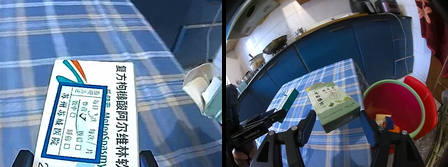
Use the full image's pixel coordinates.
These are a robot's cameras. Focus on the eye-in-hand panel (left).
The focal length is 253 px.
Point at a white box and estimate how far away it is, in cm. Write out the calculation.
Location: (89, 134)
Edges: (38, 131), (138, 140)
Size in pixels = sqrt((138 - 38)^2 + (140 - 131)^2) = 100 px
Real size ≈ 4.9 cm
Distance = focal length * real size / size in pixels = 253 * 4.9 / 100 = 12.4 cm
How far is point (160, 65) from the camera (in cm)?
32.4
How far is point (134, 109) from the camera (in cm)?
13.1
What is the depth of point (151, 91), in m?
0.288
